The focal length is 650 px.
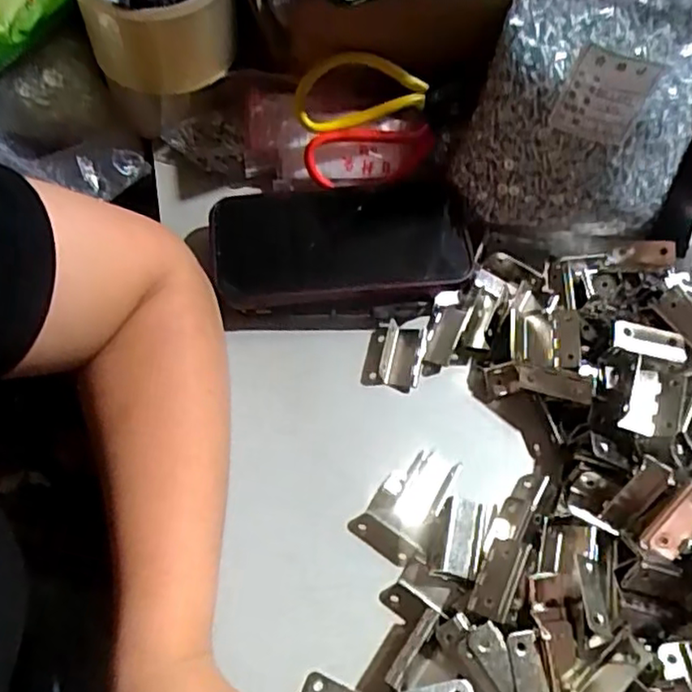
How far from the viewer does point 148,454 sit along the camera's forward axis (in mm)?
302

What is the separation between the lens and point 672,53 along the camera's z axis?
0.364 meters

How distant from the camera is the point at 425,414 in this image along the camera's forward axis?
15.51 inches

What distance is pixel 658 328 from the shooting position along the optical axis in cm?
38.5

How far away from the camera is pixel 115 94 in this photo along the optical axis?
457 millimetres

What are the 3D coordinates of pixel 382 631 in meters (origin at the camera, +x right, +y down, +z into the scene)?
(0.019, 0.150, 0.340)

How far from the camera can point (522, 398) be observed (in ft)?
1.310

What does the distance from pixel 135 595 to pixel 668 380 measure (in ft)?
0.995

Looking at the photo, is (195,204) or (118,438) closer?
(118,438)

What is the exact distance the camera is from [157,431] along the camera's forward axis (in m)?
0.307

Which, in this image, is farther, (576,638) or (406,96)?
(406,96)

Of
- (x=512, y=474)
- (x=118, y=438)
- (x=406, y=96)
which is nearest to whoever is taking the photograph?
(x=118, y=438)

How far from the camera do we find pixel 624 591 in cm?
33.4

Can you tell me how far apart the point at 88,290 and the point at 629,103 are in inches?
11.59

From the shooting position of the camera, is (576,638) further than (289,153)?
No

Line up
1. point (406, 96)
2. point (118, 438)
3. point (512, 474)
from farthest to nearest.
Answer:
point (406, 96) → point (512, 474) → point (118, 438)

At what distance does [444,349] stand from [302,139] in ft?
0.552

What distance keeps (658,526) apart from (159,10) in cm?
39.4

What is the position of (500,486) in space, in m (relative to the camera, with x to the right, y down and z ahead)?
(0.089, 0.081, 0.379)

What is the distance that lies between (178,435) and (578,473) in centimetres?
22.5

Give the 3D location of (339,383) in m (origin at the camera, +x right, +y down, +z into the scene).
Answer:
(-0.004, 0.023, 0.399)

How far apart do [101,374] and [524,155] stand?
27.0cm

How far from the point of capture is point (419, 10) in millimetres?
390
